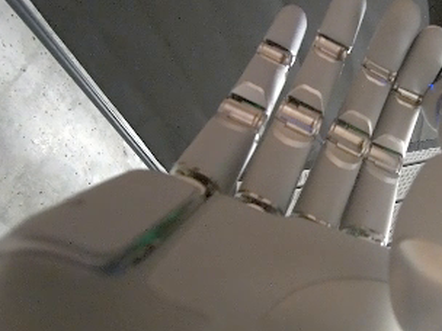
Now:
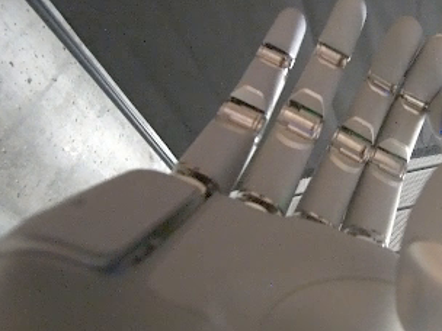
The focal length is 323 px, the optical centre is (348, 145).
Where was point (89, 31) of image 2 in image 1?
[62, 20]
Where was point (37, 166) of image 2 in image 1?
[4, 158]
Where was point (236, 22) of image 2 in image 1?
[214, 17]
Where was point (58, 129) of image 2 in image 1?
[28, 121]
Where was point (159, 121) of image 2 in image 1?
[134, 114]
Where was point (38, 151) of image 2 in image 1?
[6, 143]
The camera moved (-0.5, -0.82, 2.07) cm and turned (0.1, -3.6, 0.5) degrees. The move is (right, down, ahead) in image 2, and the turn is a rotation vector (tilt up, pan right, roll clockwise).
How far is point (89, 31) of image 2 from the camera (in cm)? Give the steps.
In image 1: (62, 20)
Lens distortion: small, but non-square pixels can throw off triangulation
Depth ≈ 54.2 cm
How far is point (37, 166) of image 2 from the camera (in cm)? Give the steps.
In image 1: (4, 158)
Lens distortion: small
Without the rotation = (4, 158) rotated by (-0.1, 3.6, -0.5) degrees = (45, 160)
Disparity in x = 45 - 37 = 8 px, too small to triangulate
Depth ≈ 54.9 cm
